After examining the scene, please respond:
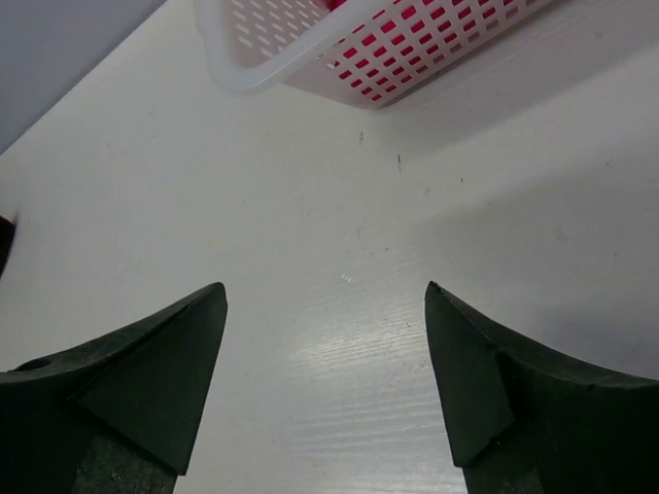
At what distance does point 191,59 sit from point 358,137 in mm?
246

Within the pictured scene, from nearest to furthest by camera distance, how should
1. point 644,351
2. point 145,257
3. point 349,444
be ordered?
point 644,351 → point 349,444 → point 145,257

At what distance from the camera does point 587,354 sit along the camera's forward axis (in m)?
0.182

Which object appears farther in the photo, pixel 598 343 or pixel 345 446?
pixel 345 446

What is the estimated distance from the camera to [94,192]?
46.5 cm

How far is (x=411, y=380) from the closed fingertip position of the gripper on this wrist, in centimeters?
10.3

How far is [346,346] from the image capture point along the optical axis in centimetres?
24.9

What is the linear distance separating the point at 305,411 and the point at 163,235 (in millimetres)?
217

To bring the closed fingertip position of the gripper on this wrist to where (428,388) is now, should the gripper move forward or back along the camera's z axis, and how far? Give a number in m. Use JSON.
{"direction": "forward", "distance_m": 0.068}

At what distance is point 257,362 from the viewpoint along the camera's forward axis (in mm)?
283

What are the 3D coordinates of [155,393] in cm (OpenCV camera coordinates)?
(-4.3, 3.5, 9.5)

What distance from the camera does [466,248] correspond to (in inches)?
8.73

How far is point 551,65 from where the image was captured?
8.58 inches

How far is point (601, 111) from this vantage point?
20.0cm

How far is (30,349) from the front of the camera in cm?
47.0

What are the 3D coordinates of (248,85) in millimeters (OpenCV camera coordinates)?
(-40, -71, 181)

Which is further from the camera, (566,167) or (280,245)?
(280,245)

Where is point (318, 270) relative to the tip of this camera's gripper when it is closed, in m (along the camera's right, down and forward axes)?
(-0.008, -0.002, 0.123)

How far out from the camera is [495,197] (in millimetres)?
219

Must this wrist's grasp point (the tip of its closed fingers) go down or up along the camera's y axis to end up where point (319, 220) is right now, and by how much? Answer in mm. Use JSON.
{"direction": "up", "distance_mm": 35}

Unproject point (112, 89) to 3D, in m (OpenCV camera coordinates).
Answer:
(-0.280, -0.194, 0.498)

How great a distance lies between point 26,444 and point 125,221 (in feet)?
1.315

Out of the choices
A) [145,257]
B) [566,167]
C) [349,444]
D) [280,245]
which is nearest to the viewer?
[566,167]

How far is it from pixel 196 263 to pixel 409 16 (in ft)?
0.814

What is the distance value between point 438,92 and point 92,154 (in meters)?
0.434

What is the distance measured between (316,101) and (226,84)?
4.96 inches

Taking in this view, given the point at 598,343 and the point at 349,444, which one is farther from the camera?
the point at 349,444
